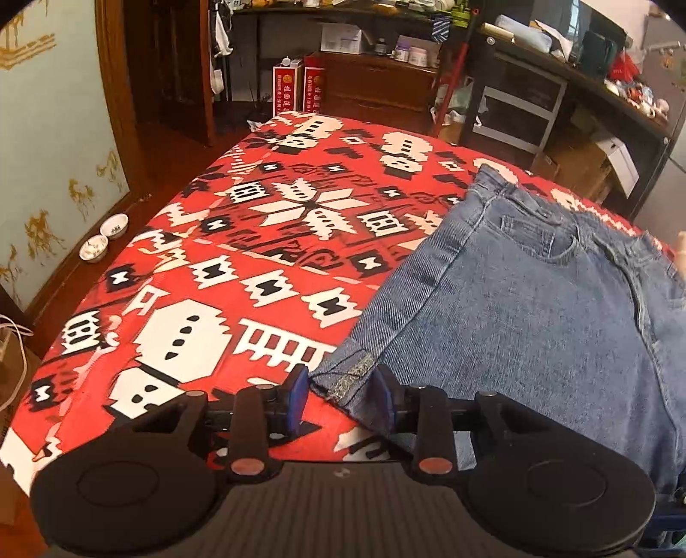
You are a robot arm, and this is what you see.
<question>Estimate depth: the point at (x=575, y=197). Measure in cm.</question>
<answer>39.5 centimeters.</answer>
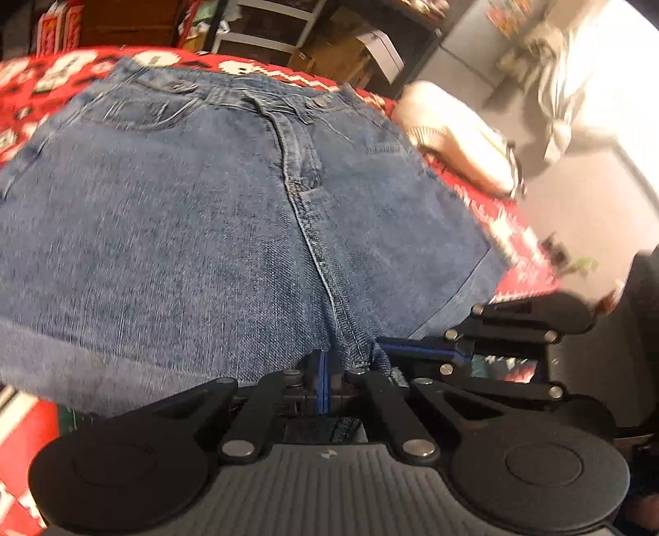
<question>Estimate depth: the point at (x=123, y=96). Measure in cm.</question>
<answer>19.8 centimeters.</answer>
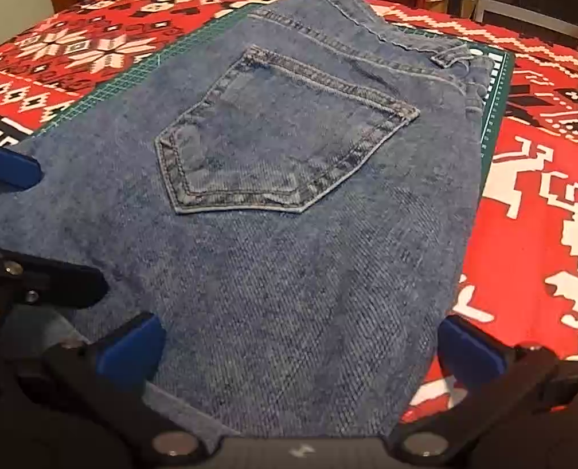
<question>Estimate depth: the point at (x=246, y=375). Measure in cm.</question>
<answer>13.9 centimeters.</answer>
